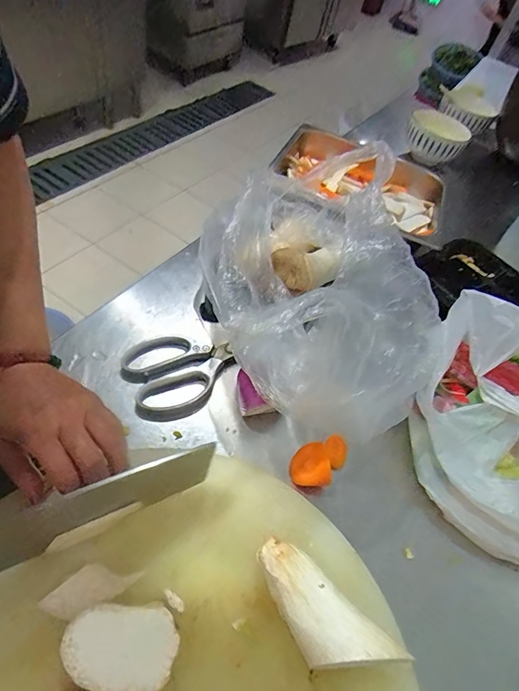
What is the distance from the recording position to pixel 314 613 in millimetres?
292

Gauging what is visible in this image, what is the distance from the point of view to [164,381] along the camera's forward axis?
0.47m

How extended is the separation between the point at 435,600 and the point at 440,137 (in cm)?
96.1

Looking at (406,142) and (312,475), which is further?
(406,142)

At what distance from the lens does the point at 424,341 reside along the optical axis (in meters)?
0.42

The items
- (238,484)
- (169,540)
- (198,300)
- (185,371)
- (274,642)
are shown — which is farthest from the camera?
(198,300)

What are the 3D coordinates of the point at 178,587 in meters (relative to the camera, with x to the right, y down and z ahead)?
(-0.069, 0.204, 0.327)

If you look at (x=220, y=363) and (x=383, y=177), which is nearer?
(x=220, y=363)

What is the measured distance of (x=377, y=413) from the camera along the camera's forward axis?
0.40 m

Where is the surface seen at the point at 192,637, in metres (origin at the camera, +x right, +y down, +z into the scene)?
(-0.053, 0.232, 0.306)

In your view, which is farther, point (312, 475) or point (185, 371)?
point (185, 371)

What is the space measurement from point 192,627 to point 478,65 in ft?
8.23

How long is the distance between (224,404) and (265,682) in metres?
0.27

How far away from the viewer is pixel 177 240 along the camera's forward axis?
78.36 inches

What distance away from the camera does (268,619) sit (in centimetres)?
32.2

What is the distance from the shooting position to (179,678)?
0.950 feet

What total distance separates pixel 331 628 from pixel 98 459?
0.22m

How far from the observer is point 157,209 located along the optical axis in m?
2.07

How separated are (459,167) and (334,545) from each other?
0.96 metres

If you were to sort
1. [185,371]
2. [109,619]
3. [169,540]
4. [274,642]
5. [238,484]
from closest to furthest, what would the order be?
[109,619], [274,642], [169,540], [238,484], [185,371]

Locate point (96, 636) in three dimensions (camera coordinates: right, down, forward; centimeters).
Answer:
(-11.6, 20.9, 27.6)

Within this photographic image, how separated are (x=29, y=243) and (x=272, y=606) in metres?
0.38

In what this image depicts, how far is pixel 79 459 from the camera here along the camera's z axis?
301 millimetres
